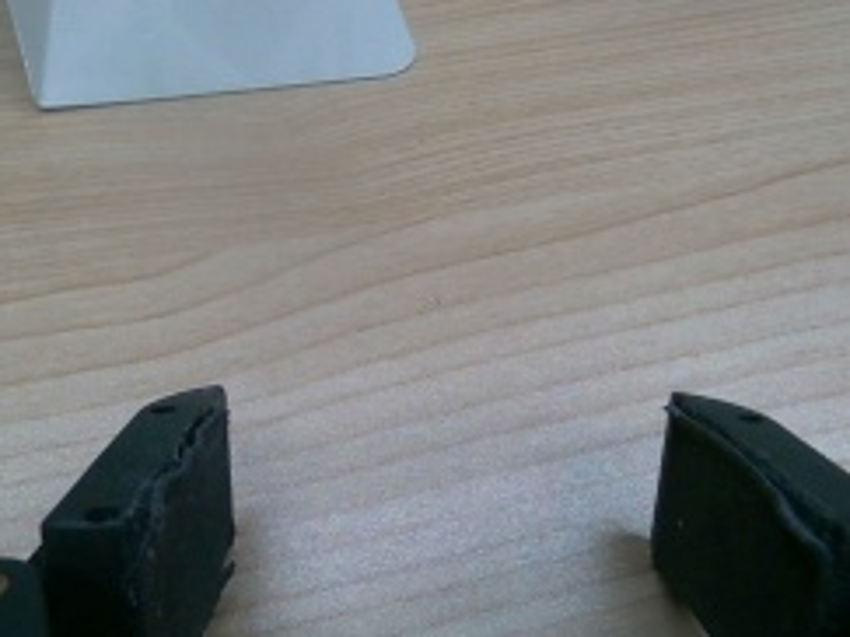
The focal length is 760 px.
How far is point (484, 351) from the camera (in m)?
0.127
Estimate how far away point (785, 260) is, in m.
0.139
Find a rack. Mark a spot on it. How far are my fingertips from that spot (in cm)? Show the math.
Where the fingertips would meet: pixel (436, 454), depth ~ 11.4 cm
Rack: pixel (208, 36), depth ~ 17.5 cm
Ahead = object depth - fingertip depth = 17.5 - 11.4 = 6.1 cm
Right of the fingertips ~ -4.7 cm
Down from the fingertips ~ -9.3 cm
Total distance = sqrt(ahead**2 + right**2 + down**2) = sqrt(6.1**2 + (-4.7)**2 + (-9.3)**2) = 12.1 cm
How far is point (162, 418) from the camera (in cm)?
8.4
